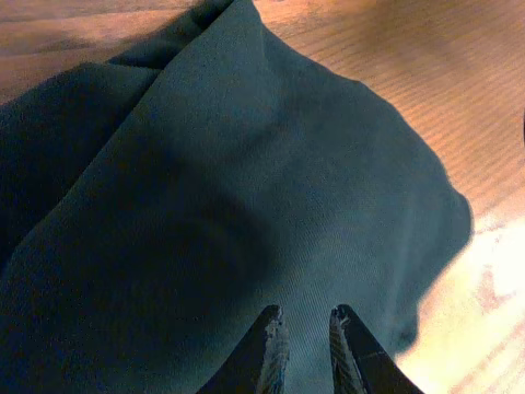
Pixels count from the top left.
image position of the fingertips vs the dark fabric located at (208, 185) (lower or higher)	lower
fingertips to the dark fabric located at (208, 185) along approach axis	3 in
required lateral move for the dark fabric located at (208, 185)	left
